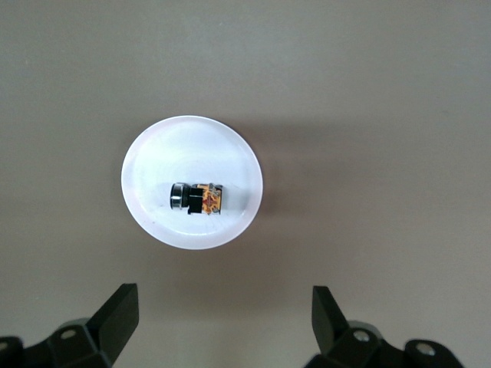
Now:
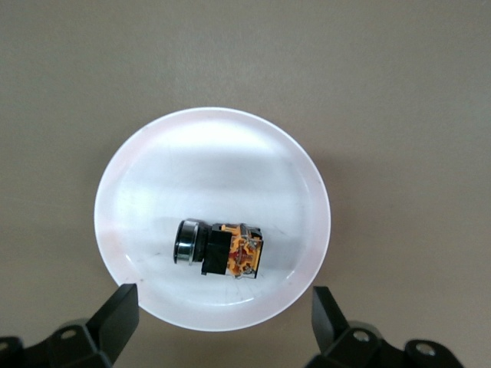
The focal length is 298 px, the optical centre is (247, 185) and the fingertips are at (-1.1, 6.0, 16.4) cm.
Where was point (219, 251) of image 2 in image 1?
[196, 199]
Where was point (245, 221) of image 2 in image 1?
[213, 181]
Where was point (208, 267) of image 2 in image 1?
[191, 209]
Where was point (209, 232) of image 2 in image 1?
[189, 189]
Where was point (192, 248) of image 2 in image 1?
[181, 199]
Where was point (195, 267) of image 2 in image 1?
[183, 211]
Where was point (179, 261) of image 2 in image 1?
[174, 208]
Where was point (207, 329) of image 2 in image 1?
[194, 248]
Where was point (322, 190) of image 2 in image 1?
[255, 160]
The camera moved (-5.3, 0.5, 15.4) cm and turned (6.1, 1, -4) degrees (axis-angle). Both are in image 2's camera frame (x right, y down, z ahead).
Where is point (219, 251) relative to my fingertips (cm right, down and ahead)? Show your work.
Match in image 1: (196, 199)
Lens distortion: small
Without the rotation = (196, 199) rotated by (-6.1, -1, 4) degrees = (188, 227)
Disparity in x = 188 − 219 = -31 px
Pixels from centre = 188 − 247 = -59 px
Depth = (focal length × move right − pixels from centre × move ahead) ÷ disparity = (298 × (-5.3) − (-59) × 15.4) ÷ (-31) = (-1579.4 − (-908.6)) ÷ (-31) = -670.8 ÷ (-31) = 21.6 cm
Right of the camera = (x − centre x) × depth ÷ focal length = (219 − 247) × 21.6 ÷ 298 = -2.0 cm
Down from the camera = (y − centre y) × depth ÷ focal length = (251 − 185) × 21.6 ÷ 298 = 4.8 cm
From the fingertips = (right, down, depth) − fingertips = (-2.0, 4.8, 21.6) − (-1.1, 6.0, 16.4) = (-0.9, -1.2, 5.2) cm
Is that point where the fingertips would close? no
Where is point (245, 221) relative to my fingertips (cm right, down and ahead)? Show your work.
Match in image 1: (213, 181)
Lens distortion: small
Without the rotation = (213, 181) rotated by (-6.1, -1, 4) degrees = (207, 210)
Disparity in x = 207 − 245 = -38 px
Pixels from centre = 207 − 247 = -40 px
Depth = (focal length × move right − pixels from centre × move ahead) ÷ disparity = (298 × (-5.3) − (-40) × 15.4) ÷ (-38) = (-1579.4 − (-616)) ÷ (-38) = -963.4 ÷ (-38) = 25.4 cm
Right of the camera = (x − centre x) × depth ÷ focal length = (245 − 247) × 25.4 ÷ 298 = -0.2 cm
Down from the camera = (y − centre y) × depth ÷ focal length = (221 − 185) × 25.4 ÷ 298 = 3.1 cm
From the fingertips = (right, down, depth) − fingertips = (-0.2, 3.1, 25.4) − (-1.1, 6.0, 16.4) = (0.9, -2.9, 9.0) cm
Is that point where the fingertips would close? no
